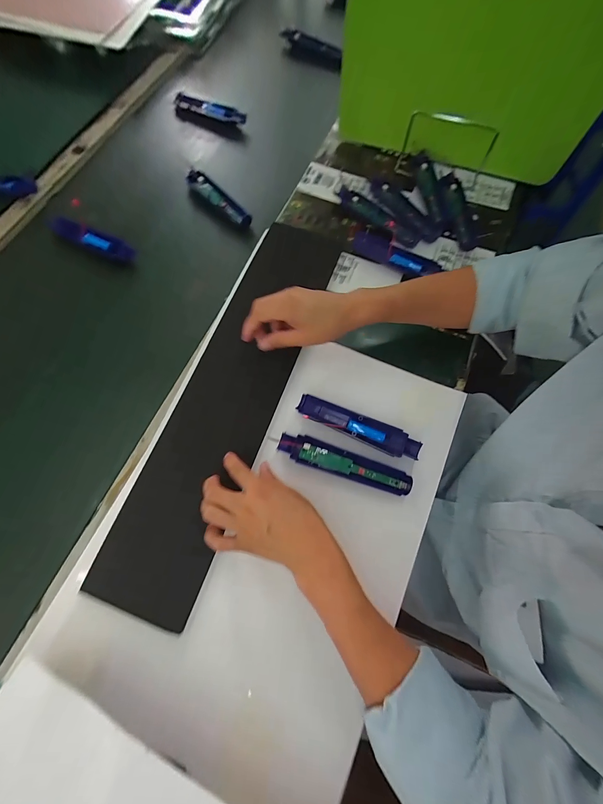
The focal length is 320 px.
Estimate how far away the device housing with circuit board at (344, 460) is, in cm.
40.6
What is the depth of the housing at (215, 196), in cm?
57.3
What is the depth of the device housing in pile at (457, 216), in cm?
55.1
